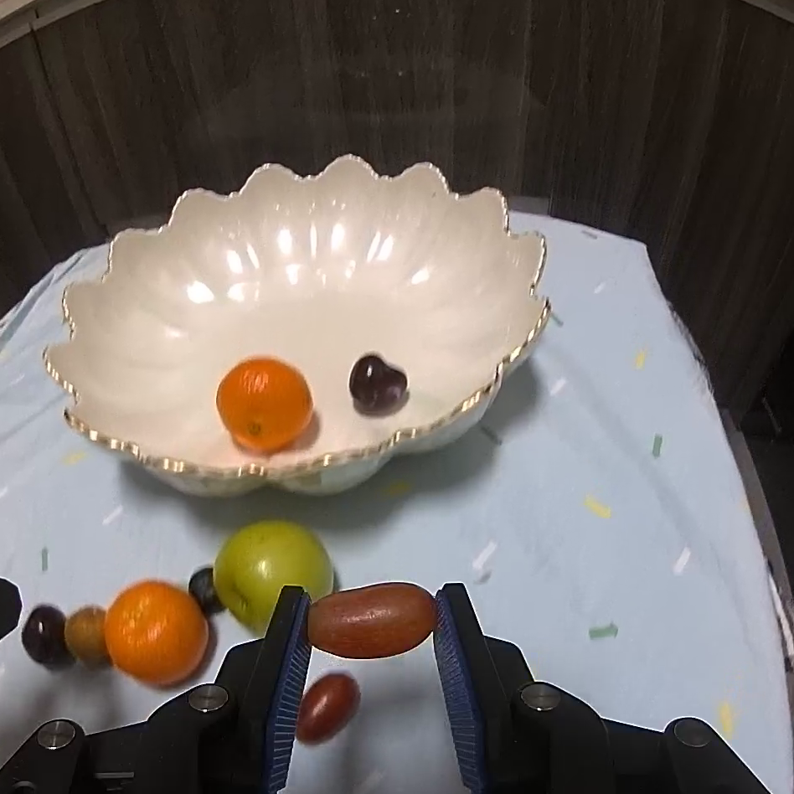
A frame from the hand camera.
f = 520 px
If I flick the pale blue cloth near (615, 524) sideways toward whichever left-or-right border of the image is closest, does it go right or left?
Right.

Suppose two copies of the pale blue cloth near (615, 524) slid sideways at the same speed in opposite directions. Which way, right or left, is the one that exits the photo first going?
Right.

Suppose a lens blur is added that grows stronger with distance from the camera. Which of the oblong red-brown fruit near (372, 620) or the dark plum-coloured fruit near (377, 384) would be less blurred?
The oblong red-brown fruit.

